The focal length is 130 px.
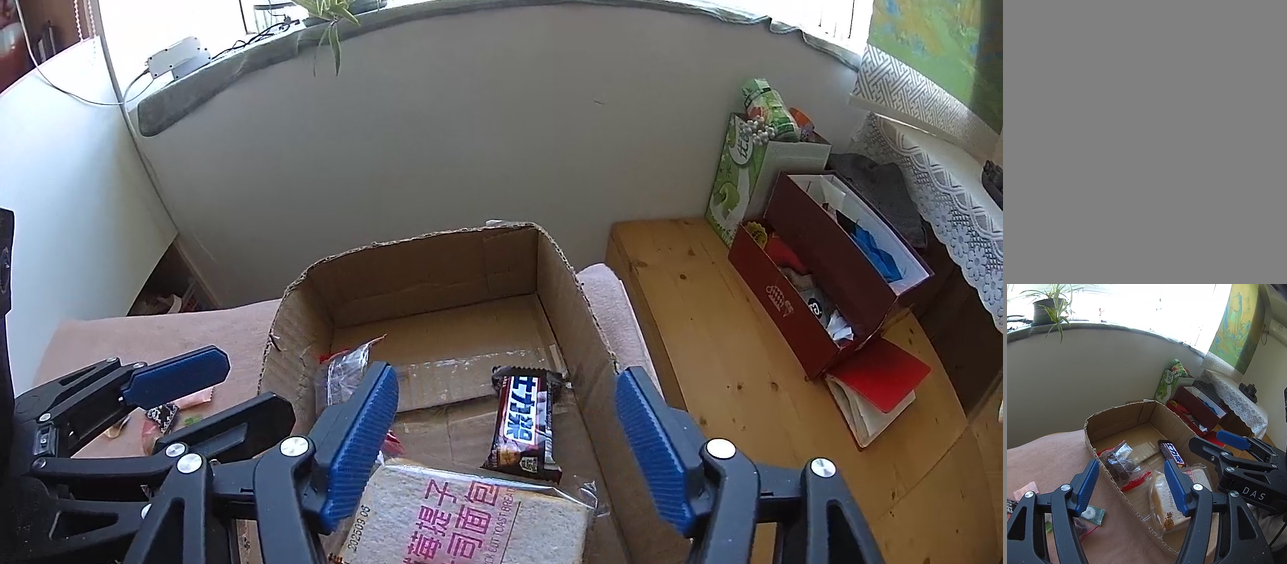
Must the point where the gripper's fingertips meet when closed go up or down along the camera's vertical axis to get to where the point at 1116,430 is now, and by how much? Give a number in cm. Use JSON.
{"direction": "up", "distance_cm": 2.5}

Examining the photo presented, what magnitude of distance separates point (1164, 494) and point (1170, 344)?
0.75m

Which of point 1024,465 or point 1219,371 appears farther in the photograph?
point 1219,371

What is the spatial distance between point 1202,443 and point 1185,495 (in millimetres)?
76

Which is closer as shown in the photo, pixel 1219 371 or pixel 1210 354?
pixel 1210 354

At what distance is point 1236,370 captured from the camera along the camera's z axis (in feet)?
4.38

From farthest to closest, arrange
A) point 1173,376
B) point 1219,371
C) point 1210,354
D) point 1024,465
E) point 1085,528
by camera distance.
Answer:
1. point 1219,371
2. point 1210,354
3. point 1173,376
4. point 1024,465
5. point 1085,528

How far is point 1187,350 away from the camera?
2.470 feet

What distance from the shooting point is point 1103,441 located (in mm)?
235

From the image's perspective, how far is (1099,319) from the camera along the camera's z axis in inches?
33.79

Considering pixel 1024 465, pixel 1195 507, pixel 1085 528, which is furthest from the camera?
pixel 1024 465

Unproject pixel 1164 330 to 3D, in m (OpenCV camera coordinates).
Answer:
(0.253, -1.173, 1.359)

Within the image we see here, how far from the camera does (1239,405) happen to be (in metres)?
0.82

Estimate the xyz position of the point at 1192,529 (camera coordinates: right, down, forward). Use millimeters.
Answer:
(23, 49, 45)

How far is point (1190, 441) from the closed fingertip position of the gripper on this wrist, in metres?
0.07

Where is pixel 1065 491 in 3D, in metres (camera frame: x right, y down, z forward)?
(-0.049, 0.042, 0.063)

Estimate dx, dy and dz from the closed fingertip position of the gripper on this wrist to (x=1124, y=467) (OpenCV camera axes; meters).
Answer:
(-0.015, 0.022, 0.044)

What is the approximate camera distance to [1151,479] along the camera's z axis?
17.2 cm

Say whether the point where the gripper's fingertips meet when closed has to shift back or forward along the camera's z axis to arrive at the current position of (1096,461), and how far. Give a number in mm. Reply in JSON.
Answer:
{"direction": "back", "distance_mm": 23}

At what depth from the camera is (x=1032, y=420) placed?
469 millimetres

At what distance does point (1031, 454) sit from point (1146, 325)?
5.166 ft

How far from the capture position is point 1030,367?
32.5 centimetres

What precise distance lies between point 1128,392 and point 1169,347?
362mm

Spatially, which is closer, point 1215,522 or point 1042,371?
point 1215,522

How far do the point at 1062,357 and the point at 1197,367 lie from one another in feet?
3.02

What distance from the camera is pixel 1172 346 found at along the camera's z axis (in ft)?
2.22

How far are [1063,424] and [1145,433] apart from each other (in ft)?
1.81
